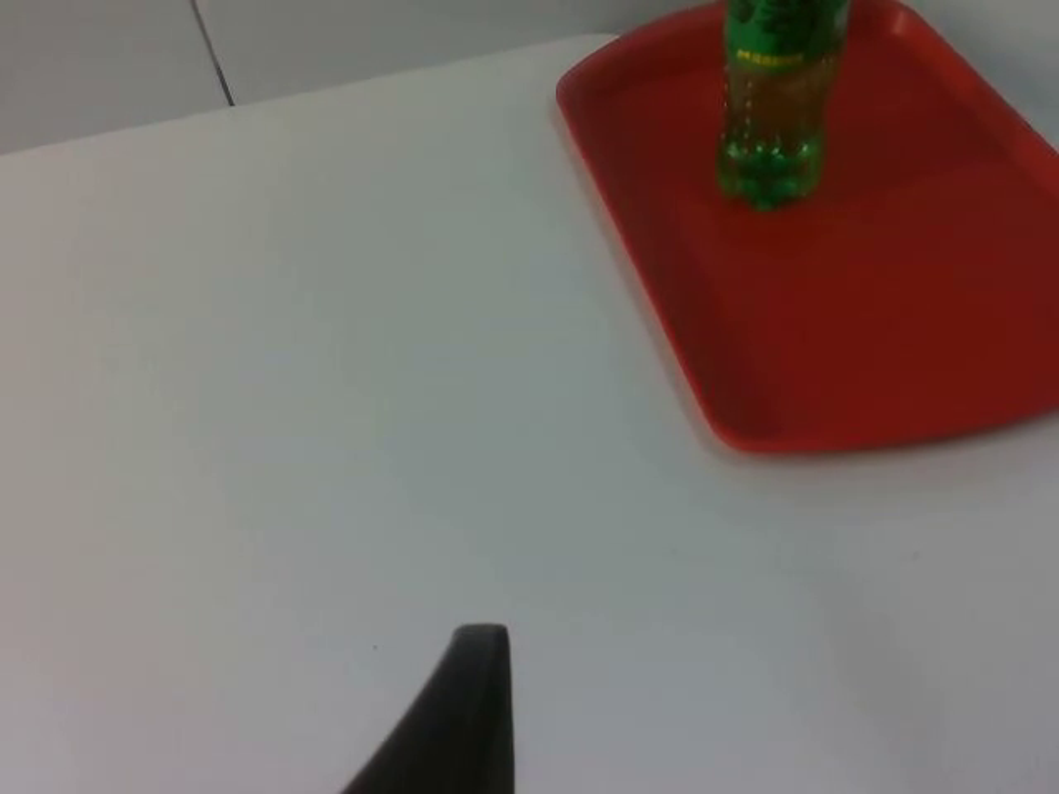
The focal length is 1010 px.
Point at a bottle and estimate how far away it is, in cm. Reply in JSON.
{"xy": [781, 42], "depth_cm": 51.2}
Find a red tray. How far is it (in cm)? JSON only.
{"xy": [881, 313], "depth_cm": 54.1}
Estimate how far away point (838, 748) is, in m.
0.399
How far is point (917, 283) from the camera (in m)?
0.552
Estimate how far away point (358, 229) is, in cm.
63.1
